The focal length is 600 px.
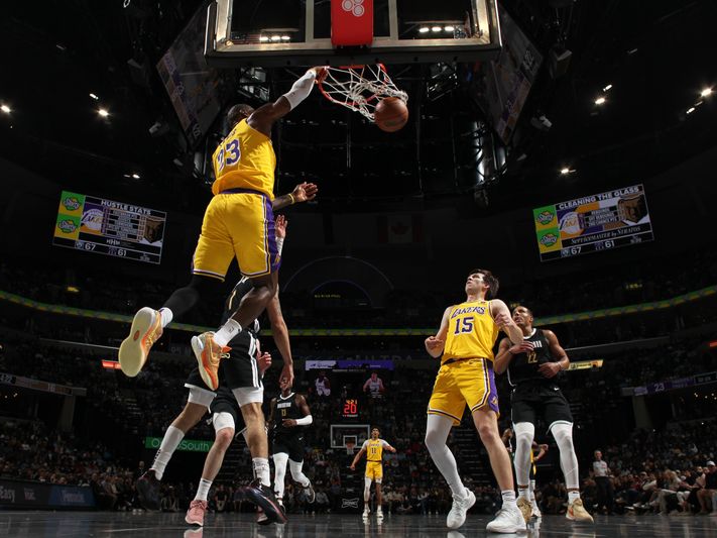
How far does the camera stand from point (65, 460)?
20445mm

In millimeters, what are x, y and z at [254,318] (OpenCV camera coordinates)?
(-761, 362, 4341)

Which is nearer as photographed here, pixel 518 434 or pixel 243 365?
pixel 243 365

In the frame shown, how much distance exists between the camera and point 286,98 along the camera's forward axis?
450 cm

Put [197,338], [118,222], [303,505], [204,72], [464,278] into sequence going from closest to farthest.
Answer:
1. [197,338]
2. [204,72]
3. [303,505]
4. [118,222]
5. [464,278]

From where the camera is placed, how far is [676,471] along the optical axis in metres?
16.1

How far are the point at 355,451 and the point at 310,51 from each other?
64.1ft

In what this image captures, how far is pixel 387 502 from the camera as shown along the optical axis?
19.2 m

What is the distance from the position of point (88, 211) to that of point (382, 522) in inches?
914

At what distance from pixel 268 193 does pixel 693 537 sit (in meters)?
4.05

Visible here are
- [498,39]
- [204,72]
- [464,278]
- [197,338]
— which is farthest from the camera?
[464,278]

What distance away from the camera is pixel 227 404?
562 cm

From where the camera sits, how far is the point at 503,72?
15.6 m

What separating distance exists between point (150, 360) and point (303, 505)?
15.4 m

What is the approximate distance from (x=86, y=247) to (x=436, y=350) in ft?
82.9

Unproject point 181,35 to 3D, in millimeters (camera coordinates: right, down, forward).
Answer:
(-4116, -5401, 13719)

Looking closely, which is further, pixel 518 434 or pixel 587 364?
pixel 587 364

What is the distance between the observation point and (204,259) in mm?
4272

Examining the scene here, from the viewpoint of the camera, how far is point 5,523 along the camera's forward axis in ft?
18.2

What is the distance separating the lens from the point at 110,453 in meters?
23.0

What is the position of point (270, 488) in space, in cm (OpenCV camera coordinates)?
(-63, 157, 425)

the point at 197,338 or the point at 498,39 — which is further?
the point at 498,39

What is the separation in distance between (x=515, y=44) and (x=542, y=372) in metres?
10.0
